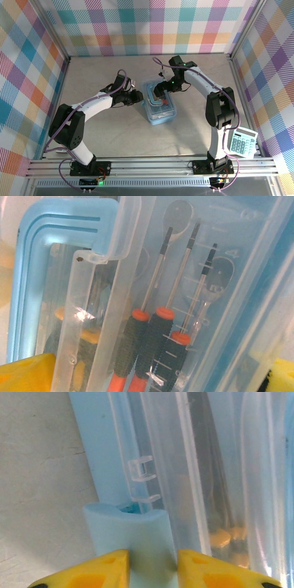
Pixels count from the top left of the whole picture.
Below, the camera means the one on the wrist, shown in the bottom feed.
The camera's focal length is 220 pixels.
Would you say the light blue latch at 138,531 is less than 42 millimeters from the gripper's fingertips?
yes
